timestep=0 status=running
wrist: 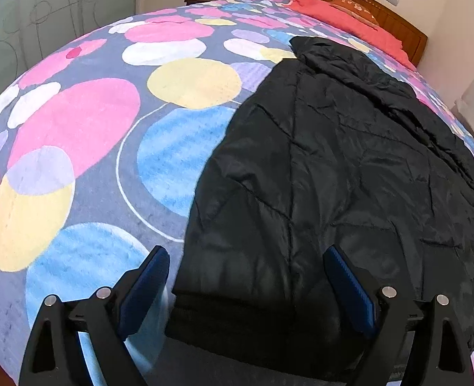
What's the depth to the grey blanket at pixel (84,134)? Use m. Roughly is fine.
0.14

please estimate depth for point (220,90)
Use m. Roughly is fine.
0.20

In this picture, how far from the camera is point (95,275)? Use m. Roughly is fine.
0.10

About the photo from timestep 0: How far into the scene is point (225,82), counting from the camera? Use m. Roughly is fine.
0.21

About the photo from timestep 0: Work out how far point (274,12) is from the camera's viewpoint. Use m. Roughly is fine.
0.67

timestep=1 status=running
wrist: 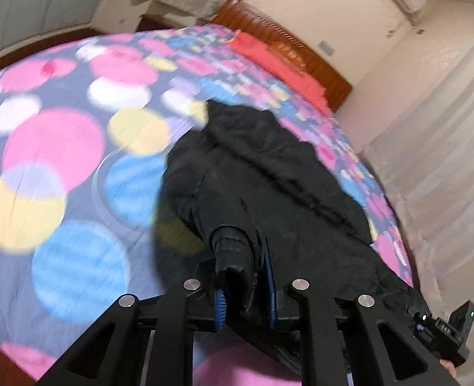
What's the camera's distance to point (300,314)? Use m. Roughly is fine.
0.06

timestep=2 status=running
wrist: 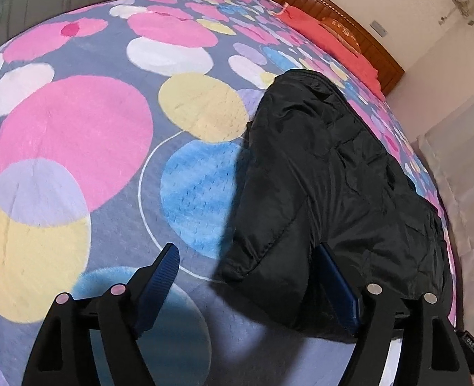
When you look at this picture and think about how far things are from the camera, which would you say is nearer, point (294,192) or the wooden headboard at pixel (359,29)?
point (294,192)

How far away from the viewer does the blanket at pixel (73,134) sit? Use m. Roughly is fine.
0.12

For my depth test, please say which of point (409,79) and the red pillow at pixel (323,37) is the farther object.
point (409,79)

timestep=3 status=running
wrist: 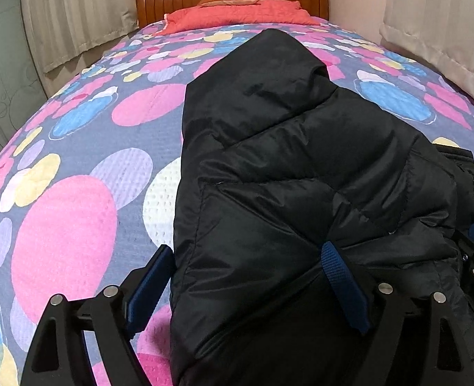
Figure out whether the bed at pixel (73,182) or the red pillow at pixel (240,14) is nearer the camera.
bed

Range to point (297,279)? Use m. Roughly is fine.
0.10

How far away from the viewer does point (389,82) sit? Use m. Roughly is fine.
0.31

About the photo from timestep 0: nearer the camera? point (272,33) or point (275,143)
point (275,143)

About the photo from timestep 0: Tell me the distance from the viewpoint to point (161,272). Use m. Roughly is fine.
0.10

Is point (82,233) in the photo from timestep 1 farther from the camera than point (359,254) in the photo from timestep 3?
Yes

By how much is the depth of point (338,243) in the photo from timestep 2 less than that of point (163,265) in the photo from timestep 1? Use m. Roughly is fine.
0.07

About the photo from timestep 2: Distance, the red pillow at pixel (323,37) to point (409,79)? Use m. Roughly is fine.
0.97

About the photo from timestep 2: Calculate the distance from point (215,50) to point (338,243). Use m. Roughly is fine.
0.31

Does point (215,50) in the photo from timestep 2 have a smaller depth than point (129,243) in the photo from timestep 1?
No

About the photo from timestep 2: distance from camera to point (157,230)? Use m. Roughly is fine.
0.13

